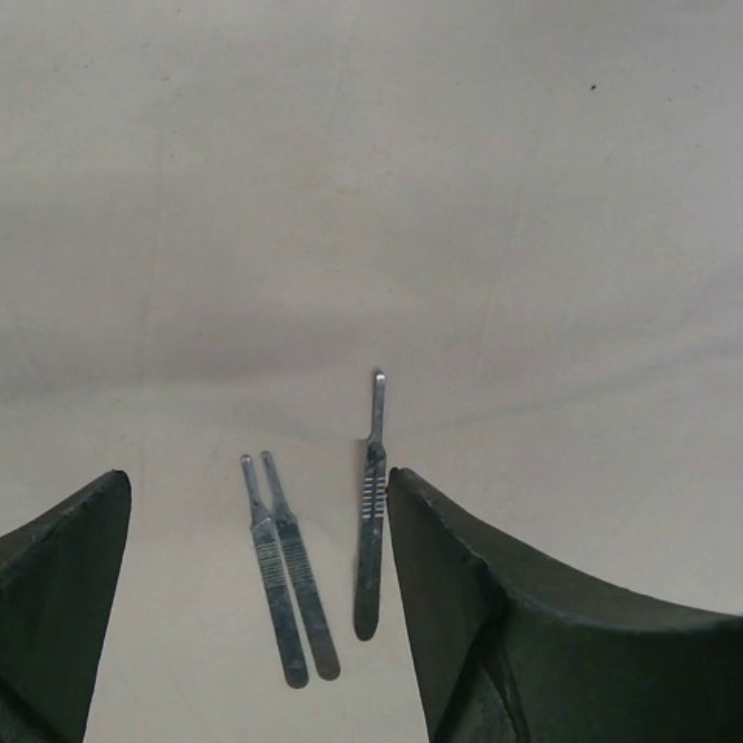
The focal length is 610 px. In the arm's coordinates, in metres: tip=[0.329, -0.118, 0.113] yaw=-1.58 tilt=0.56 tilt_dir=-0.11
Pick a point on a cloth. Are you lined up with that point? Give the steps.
Cloth: pixel (126, 236)
Where the gripper would land: (254, 368)
Error right in the image ≈ -0.046 m
Error up in the image ≈ 0.052 m
Image right, in the arm's axes = (cos(yaw), sin(yaw)) = (cos(-1.58), sin(-1.58)) = (-0.009, -1.000)
Image up, in the arm's axes = (-sin(yaw), cos(yaw)) = (1.000, -0.009)
Move = error right × image right + error up × image up = -0.046 × (-0.009, -1.000) + 0.052 × (1.000, -0.009) = (0.052, 0.046) m
Goal = tip + move = (0.329, -0.118) + (0.052, 0.046) = (0.381, -0.072) m
Distance to move = √(0.052² + 0.046²) = 0.069 m
Lined up (within 0.02 m)? 0.069 ≥ 0.02, so no
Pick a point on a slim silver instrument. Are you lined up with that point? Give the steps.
Slim silver instrument: pixel (288, 530)
Where the gripper would land: (254, 368)
Error right in the image ≈ 0.015 m
Error up in the image ≈ -0.075 m
Image right, in the arm's axes = (cos(yaw), sin(yaw)) = (cos(-1.58), sin(-1.58)) = (-0.009, -1.000)
Image up, in the arm's axes = (-sin(yaw), cos(yaw)) = (1.000, -0.009)
Move = error right × image right + error up × image up = 0.015 × (-0.009, -1.000) + (-0.075) × (1.000, -0.009) = (-0.075, -0.014) m
Goal = tip + move = (0.329, -0.118) + (-0.075, -0.014) = (0.254, -0.132) m
Distance to move = √((-0.075)² + (-0.014)²) = 0.076 m
Lined up (within 0.02 m)? 0.076 ≥ 0.02, so no
